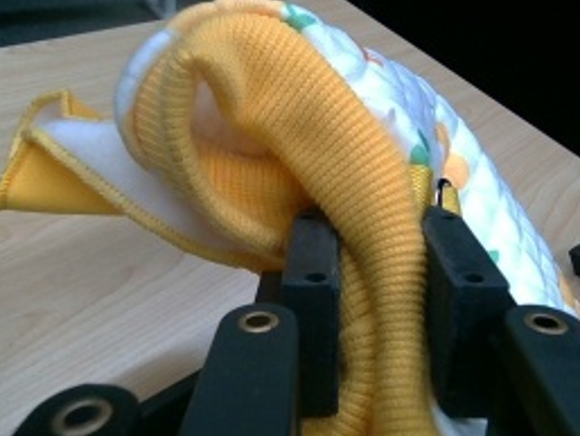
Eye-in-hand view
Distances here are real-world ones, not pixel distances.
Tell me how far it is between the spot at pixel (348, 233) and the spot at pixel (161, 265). 8.0 inches
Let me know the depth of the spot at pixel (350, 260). 3.7 inches
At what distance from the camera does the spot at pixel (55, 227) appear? 11.1 inches
